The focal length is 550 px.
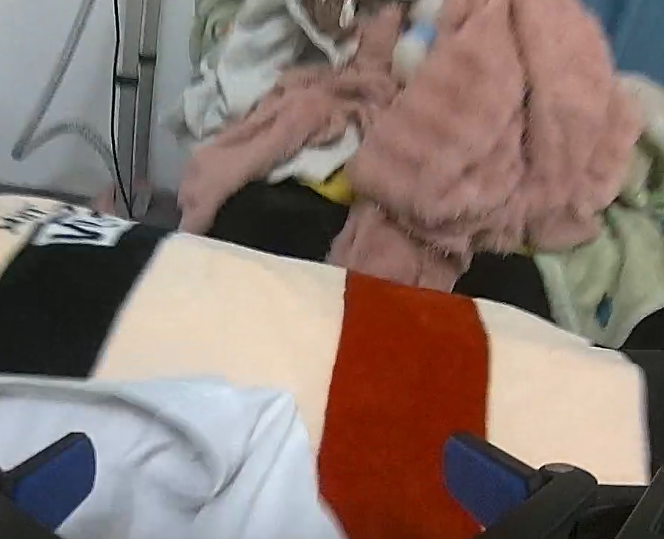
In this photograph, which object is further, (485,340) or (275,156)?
(275,156)

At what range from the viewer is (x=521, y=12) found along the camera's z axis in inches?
29.23

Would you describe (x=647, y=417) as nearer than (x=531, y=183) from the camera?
Yes

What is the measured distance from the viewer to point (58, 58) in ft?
4.181

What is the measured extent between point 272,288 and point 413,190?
49.4 cm

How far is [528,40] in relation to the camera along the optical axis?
2.474 feet

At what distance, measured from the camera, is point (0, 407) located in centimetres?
19.7

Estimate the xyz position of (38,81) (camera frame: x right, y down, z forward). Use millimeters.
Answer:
(-798, -542, 1304)

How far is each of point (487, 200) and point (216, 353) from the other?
0.614 m

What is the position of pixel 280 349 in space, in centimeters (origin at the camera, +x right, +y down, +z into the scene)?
(-2.8, 4.3, 29.0)

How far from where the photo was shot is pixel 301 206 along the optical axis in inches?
33.64

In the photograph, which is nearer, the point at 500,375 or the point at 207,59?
the point at 500,375

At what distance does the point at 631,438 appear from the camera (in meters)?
0.301

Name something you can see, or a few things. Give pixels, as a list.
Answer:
- collar [61,388]

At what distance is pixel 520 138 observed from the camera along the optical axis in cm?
79.8

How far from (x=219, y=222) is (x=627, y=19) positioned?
3.835 ft

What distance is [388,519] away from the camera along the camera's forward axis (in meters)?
0.231

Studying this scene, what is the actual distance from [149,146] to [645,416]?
1238mm
